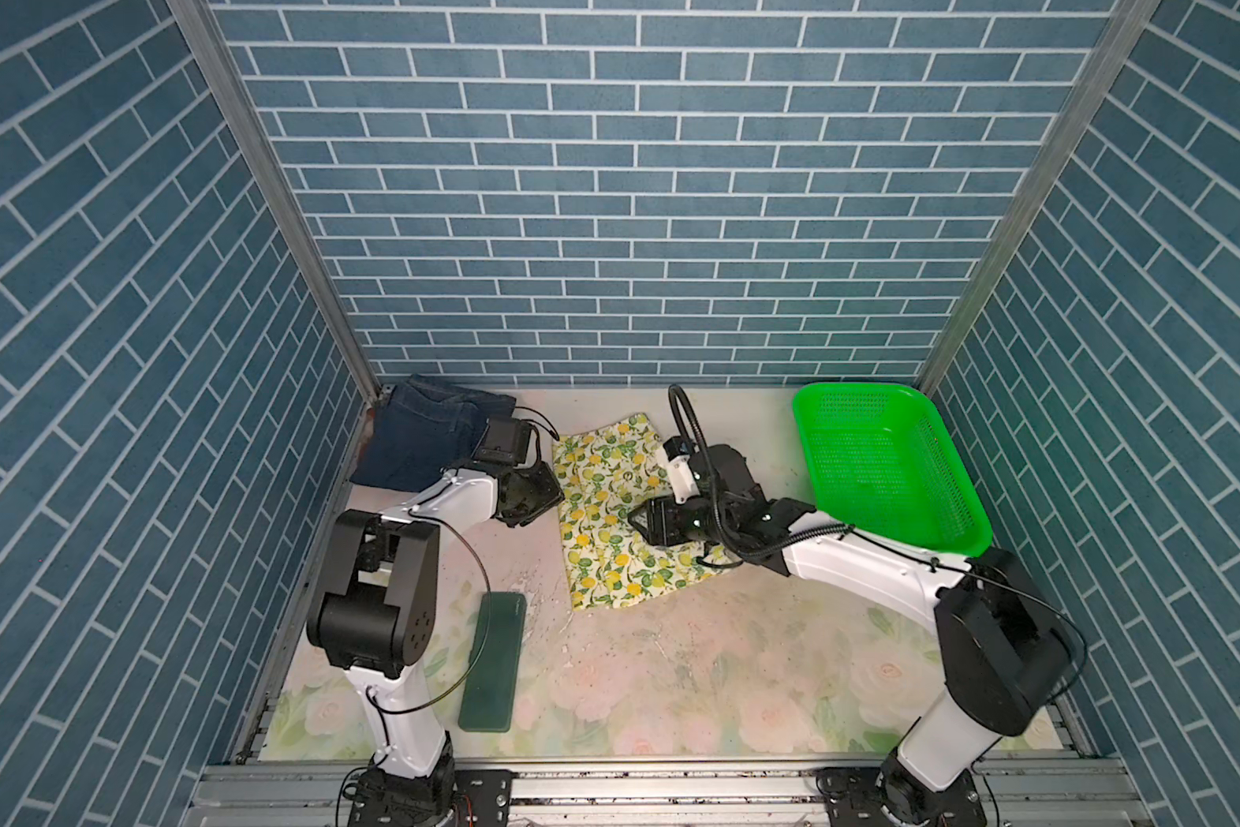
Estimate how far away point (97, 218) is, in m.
0.62
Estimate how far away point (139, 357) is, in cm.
67.0
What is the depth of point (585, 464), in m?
1.09
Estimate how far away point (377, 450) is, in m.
1.09
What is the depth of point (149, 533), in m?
0.68
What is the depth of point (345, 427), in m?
1.19
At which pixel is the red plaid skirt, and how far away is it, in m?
(371, 413), 1.120 m
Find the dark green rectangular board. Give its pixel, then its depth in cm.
(489, 701), 81.6 cm
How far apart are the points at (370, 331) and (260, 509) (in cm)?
42.9
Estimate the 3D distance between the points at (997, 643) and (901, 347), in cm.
86.8
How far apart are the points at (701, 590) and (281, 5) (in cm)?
100.7
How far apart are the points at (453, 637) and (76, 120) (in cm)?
76.4
